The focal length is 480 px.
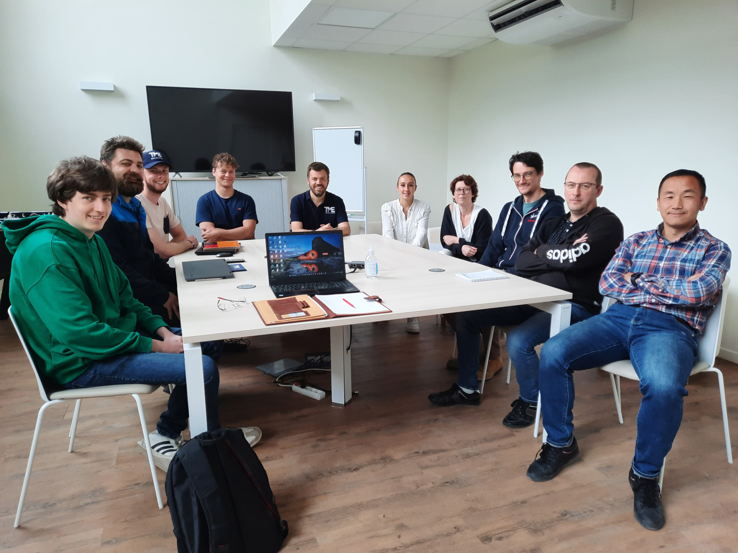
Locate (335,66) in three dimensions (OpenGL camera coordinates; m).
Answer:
(-0.40, 2.50, -5.75)

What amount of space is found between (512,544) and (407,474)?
50 cm

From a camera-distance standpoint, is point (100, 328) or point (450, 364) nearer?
point (100, 328)

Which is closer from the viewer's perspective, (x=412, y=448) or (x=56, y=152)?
(x=412, y=448)

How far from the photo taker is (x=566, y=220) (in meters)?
2.53

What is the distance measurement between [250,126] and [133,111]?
1.18 metres

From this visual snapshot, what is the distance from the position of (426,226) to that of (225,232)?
64.0 inches

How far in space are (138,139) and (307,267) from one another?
149 inches

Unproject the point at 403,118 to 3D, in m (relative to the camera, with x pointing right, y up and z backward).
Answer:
(0.45, 2.03, -6.19)

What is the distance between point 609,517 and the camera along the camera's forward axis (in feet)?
5.59

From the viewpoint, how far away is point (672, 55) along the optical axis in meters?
3.41

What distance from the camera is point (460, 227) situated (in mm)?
3756

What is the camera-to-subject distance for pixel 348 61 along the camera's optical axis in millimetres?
5797

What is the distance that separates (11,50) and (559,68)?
512 cm

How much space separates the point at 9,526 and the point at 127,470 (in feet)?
1.36

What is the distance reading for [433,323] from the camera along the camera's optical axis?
3.93m

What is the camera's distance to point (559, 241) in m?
2.47

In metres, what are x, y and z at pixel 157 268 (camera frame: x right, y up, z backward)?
(-1.22, 0.05, -2.79)

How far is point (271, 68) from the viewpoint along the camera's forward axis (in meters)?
5.47

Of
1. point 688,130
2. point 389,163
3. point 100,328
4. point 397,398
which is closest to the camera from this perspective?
point 100,328

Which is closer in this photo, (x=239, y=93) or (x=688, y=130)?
(x=688, y=130)

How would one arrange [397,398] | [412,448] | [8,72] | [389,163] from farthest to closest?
1. [389,163]
2. [8,72]
3. [397,398]
4. [412,448]

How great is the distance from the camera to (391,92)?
6082mm
